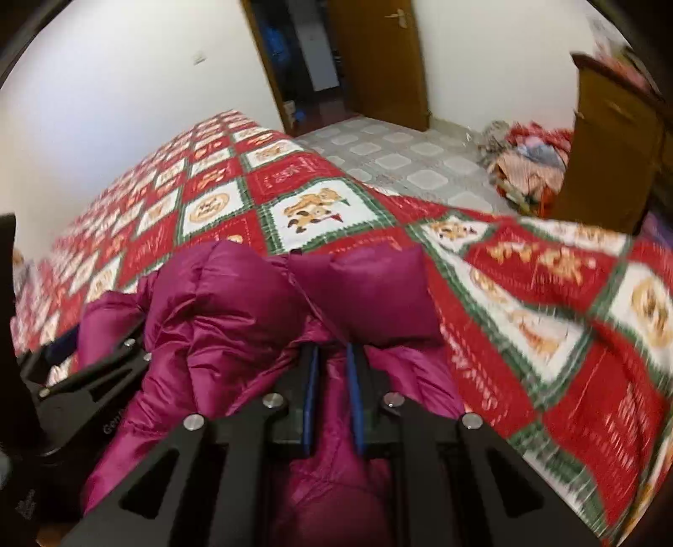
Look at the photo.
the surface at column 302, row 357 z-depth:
10.4 cm
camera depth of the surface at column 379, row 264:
11.3 cm
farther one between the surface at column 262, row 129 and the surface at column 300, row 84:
the surface at column 300, row 84
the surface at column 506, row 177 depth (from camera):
94.0 cm
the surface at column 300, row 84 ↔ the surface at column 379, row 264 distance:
373.0 cm
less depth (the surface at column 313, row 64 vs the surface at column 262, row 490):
the surface at column 262, row 490
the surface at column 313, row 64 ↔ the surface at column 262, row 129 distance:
347.5 cm
